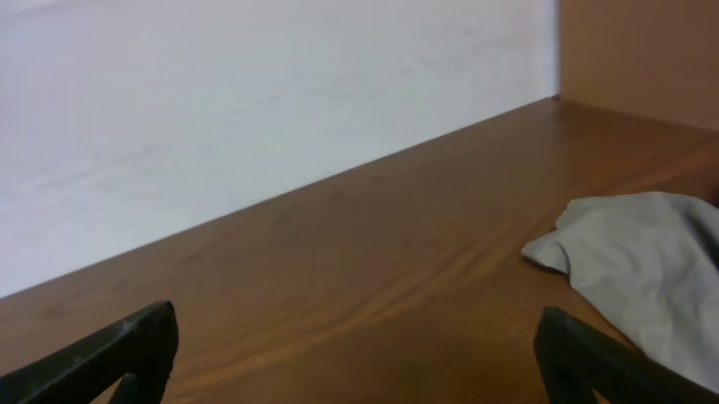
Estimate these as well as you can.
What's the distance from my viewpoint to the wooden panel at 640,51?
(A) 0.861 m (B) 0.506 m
(B)
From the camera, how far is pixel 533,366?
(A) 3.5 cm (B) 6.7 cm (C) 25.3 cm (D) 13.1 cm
(C)
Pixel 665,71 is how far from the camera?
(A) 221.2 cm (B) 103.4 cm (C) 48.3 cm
(C)
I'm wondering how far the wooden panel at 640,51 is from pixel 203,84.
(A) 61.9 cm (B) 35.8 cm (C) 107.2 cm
(A)
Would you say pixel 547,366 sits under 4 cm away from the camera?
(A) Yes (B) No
(B)
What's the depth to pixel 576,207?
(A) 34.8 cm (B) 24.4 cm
(A)
